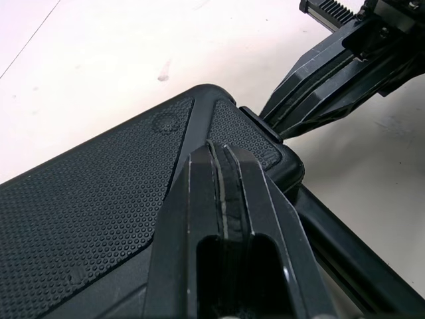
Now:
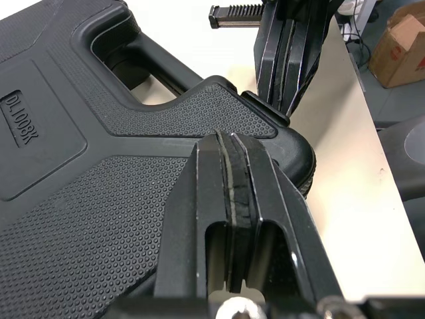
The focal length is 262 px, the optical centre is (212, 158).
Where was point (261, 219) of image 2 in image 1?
on the gripper
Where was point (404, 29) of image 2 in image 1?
out of view
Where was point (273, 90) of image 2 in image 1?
moved
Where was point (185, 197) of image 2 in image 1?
on the gripper
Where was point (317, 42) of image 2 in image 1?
moved
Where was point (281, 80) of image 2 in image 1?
moved
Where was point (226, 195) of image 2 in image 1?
on the gripper
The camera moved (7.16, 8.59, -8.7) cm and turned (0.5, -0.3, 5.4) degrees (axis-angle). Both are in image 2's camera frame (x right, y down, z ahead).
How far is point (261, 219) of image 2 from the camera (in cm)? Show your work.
Match in image 1: it moves with the camera, so can't triangulate
Estimated depth: about 5.7 cm
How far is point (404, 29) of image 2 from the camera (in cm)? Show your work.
Match in image 1: out of view, so can't triangulate
Estimated depth: about 85.9 cm
